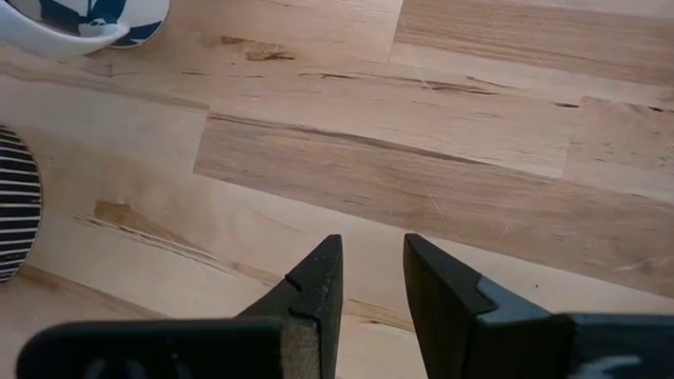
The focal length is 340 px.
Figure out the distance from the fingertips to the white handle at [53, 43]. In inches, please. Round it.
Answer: 7 inches
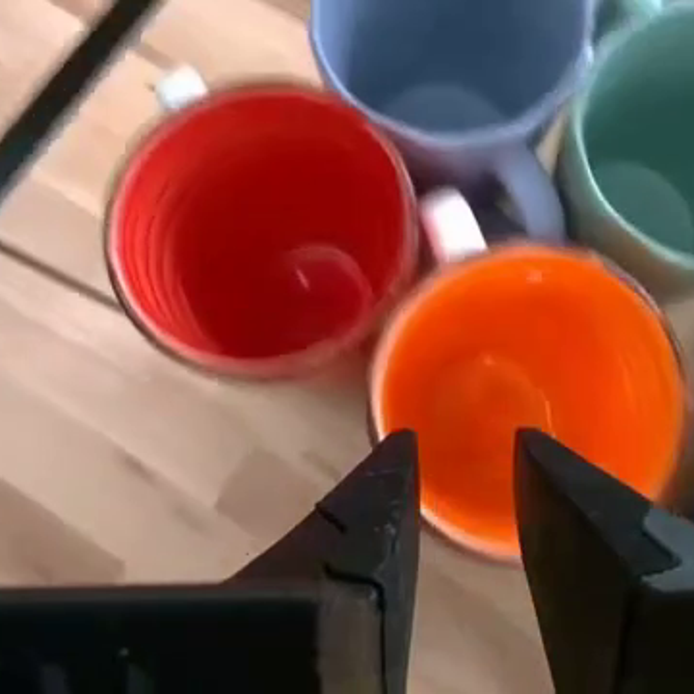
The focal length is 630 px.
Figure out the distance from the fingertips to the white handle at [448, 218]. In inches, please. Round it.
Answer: 4 inches
